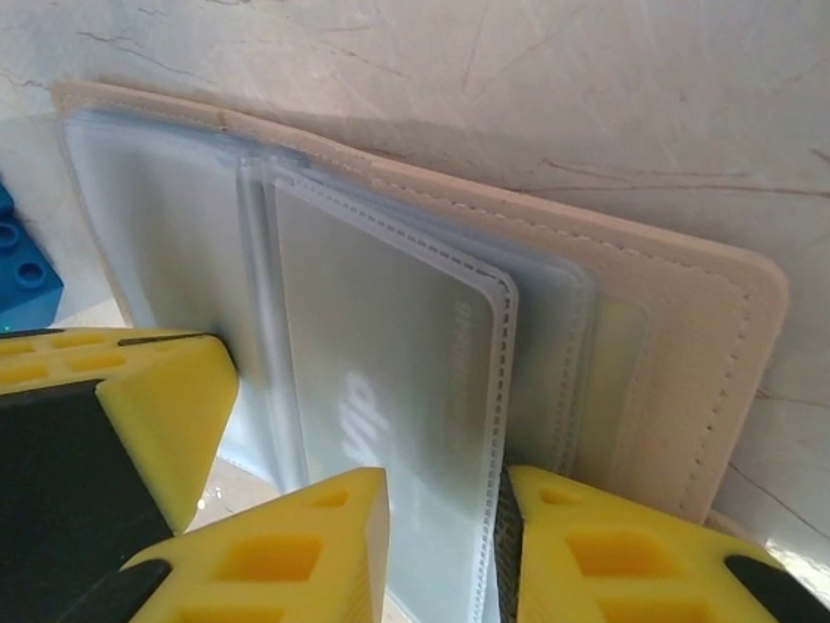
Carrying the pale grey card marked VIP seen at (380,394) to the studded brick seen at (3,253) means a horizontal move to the left in the frame.
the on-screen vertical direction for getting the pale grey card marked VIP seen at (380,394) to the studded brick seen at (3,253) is up
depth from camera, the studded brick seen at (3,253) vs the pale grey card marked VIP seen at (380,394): farther
